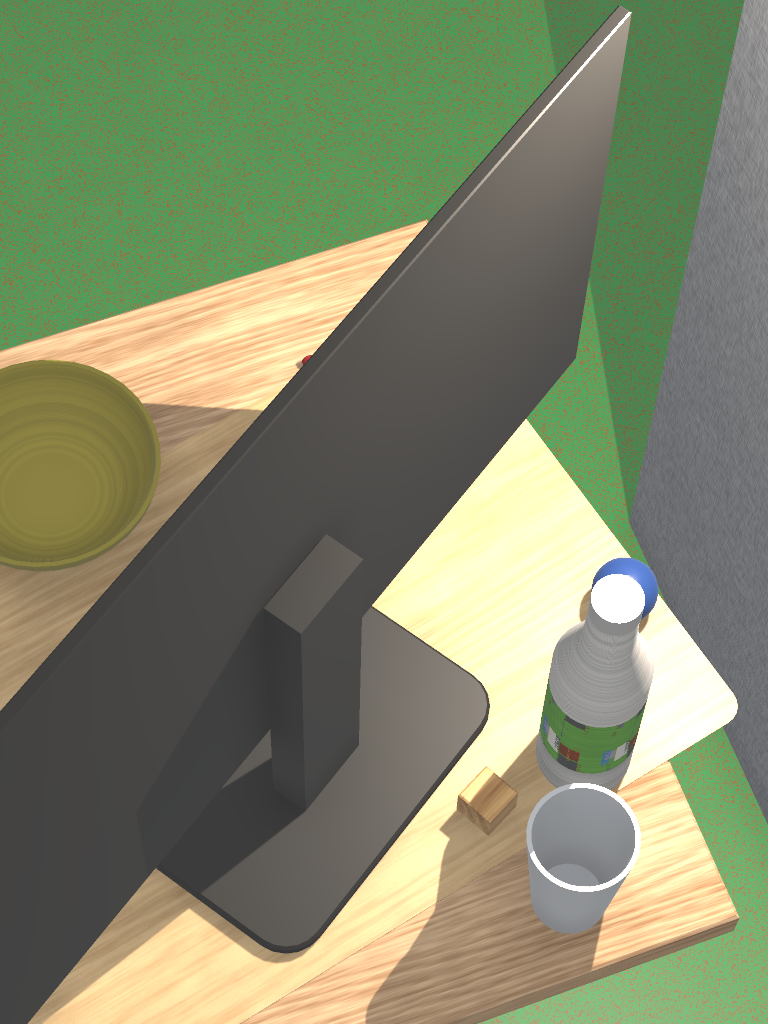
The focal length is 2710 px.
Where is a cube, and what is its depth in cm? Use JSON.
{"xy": [487, 800], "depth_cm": 166.6}
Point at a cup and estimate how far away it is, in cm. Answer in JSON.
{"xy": [579, 854], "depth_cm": 166.0}
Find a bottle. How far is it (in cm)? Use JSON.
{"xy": [597, 690], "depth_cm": 156.1}
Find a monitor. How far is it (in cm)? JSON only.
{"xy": [289, 589], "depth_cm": 144.8}
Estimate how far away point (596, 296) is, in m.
2.62
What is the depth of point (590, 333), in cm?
260.4
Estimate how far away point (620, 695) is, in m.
1.56
